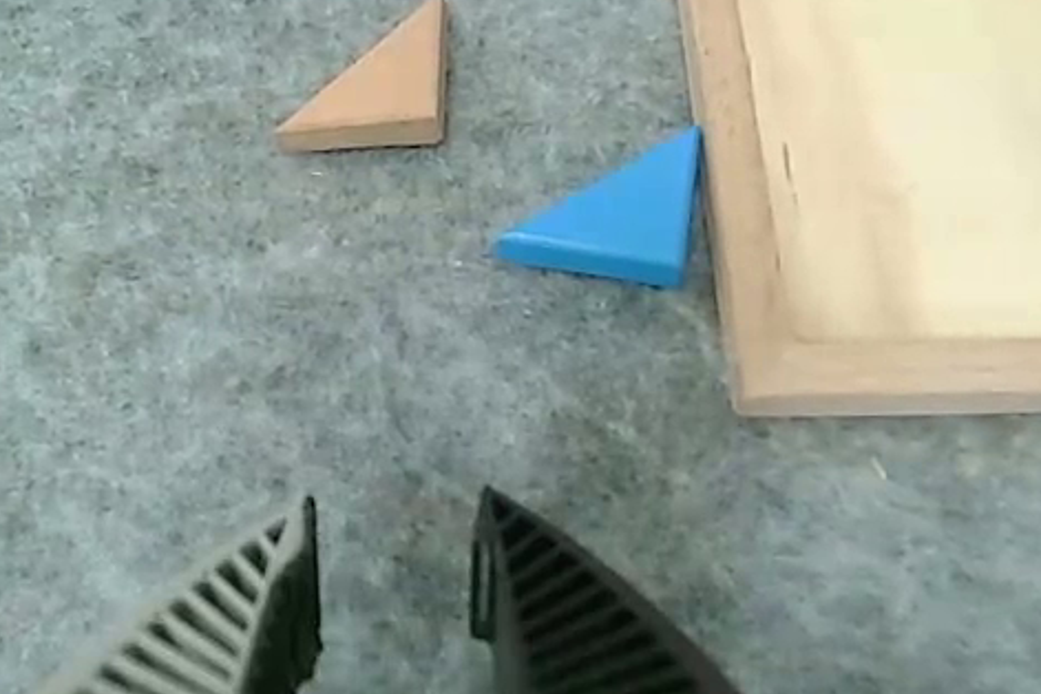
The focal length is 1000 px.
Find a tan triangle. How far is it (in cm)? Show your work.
Location: (385, 91)
Edges: (354, 63), (426, 147)
Apparent span = sqrt((426 - 354)^2 + (147 - 63)^2) = 111 px
Actual span ≈ 2.3 cm
Distance = focal length * actual span / apparent span = 1000 * 2.3 / 111 = 20.7 cm
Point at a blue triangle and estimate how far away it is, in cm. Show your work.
Location: (615, 222)
Edges: (591, 182), (651, 286)
Apparent span = sqrt((651 - 591)^2 + (286 - 182)^2) = 120 px
Actual span ≈ 2.3 cm
Distance = focal length * actual span / apparent span = 1000 * 2.3 / 120 = 19.2 cm
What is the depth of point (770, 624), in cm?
16.2
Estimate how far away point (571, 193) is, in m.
0.202
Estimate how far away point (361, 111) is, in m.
0.203
